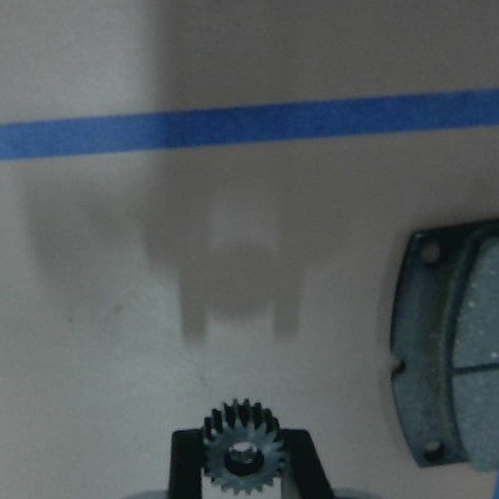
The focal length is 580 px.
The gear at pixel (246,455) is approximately 2.0 centimeters in width.
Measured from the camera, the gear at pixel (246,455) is 14.5 centimeters away.
